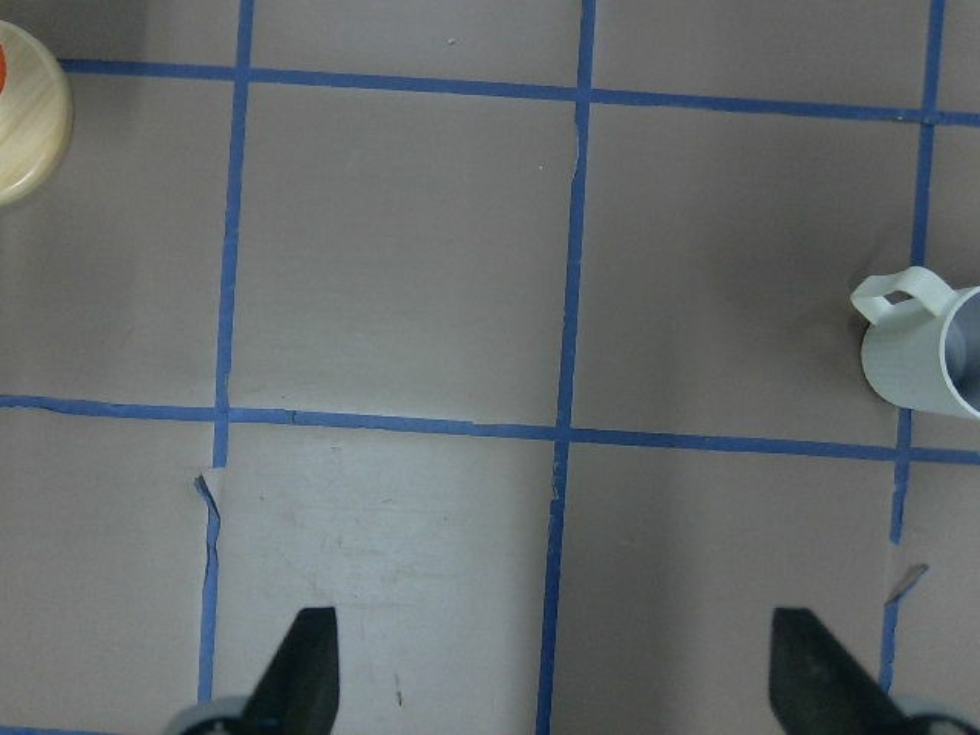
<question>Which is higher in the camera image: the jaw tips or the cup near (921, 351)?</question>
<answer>In the camera image, the cup near (921, 351) appears higher than the jaw tips.</answer>
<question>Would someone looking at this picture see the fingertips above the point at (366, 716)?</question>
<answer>Yes.</answer>
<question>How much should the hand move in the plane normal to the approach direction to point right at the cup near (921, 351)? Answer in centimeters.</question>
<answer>To line the gripper up with the cup near (921, 351) in its own frame, it should move 24.6 centimeters right and 4.0 centimeters up.</answer>
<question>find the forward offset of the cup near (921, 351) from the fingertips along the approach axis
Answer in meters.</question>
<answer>The forward distance from the fingertips along the gripper's axis to the cup near (921, 351) is 0.272 meters.</answer>
